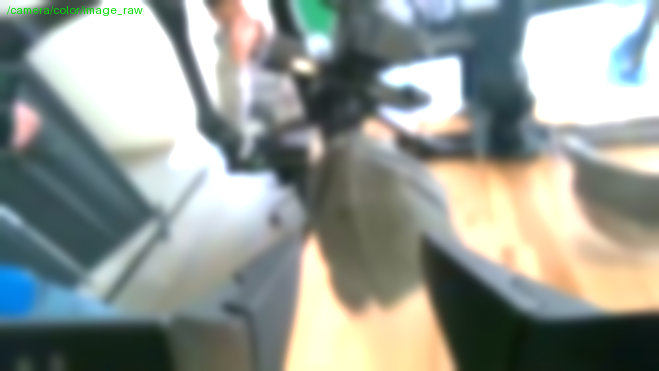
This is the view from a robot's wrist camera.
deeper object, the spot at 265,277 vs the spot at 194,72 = spot at 194,72
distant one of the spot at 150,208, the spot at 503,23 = spot at 150,208
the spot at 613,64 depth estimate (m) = 2.37
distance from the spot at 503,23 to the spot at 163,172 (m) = 2.91
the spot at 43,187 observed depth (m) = 1.72
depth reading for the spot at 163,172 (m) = 2.85
